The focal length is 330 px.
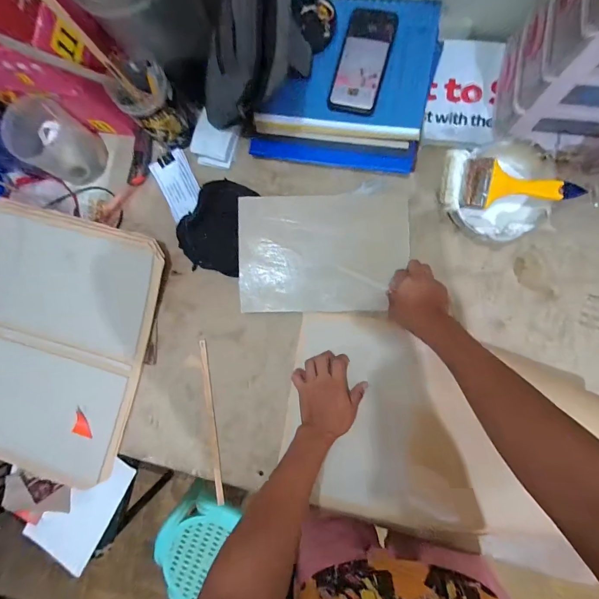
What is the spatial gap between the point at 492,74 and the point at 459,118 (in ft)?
0.316

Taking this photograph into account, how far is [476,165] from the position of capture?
0.477 m

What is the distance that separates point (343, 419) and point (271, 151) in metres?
0.482

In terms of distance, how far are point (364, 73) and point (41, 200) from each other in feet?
2.041

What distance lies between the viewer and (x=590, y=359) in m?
0.534

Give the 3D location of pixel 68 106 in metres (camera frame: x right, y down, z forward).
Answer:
(-0.400, -0.334, 0.560)

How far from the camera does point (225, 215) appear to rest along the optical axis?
0.579 meters

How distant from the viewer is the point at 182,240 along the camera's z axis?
23.92 inches

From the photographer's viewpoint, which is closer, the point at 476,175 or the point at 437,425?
the point at 476,175

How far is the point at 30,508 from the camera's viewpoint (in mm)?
953

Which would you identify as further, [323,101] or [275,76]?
[323,101]

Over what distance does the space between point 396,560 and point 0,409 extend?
843 mm

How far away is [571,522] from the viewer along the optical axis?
275 mm

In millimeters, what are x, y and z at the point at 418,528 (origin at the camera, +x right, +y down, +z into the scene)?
(192, 370, 530)

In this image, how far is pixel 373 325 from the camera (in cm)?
57.4

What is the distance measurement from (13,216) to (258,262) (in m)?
0.438

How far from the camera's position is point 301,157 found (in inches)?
23.21

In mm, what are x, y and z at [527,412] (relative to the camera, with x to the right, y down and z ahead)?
(225, 111, 326)

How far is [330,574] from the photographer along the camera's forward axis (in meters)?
0.506

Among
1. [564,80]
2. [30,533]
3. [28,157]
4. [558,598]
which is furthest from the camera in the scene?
[30,533]

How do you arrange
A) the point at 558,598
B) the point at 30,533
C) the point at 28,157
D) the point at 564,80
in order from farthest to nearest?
the point at 30,533
the point at 28,157
the point at 558,598
the point at 564,80

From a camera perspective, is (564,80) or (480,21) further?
(480,21)

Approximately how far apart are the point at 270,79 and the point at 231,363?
0.452 m
